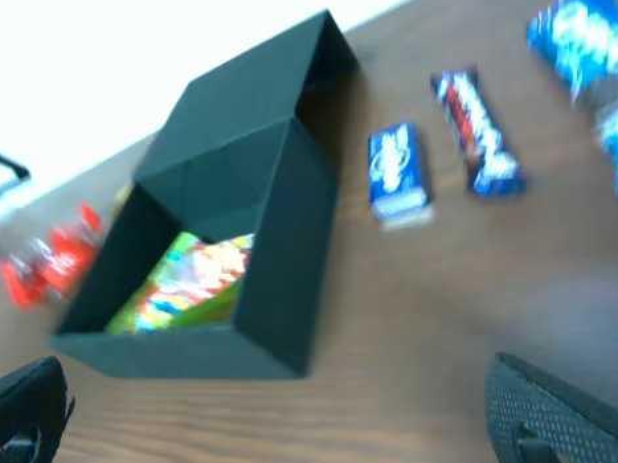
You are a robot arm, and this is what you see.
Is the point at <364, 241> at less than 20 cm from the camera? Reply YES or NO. NO.
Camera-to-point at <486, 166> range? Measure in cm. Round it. Close to 28 cm.
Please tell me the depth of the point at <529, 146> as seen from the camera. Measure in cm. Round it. Roughly 31 cm from the viewpoint.
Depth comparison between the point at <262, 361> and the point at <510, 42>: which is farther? The more distant is the point at <510, 42>.
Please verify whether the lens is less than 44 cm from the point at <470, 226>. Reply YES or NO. YES.
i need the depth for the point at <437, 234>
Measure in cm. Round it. It's about 30 cm away.
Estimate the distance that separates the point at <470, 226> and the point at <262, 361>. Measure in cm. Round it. 16 cm or so.
